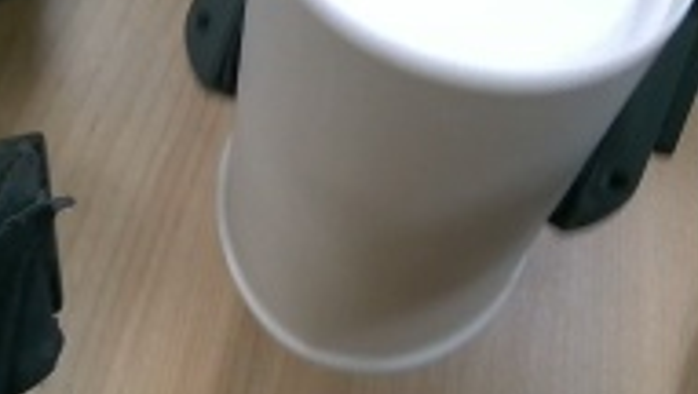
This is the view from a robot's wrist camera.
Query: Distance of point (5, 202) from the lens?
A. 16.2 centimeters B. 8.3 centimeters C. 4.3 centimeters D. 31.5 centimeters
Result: B
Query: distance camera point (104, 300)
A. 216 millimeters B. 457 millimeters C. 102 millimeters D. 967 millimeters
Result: A
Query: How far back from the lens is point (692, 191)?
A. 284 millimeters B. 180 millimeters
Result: A
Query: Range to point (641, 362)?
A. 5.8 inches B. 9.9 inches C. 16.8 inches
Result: B
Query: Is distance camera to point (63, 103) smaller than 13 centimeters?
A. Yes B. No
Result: B
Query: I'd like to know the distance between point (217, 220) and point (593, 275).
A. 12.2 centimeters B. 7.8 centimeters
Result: A
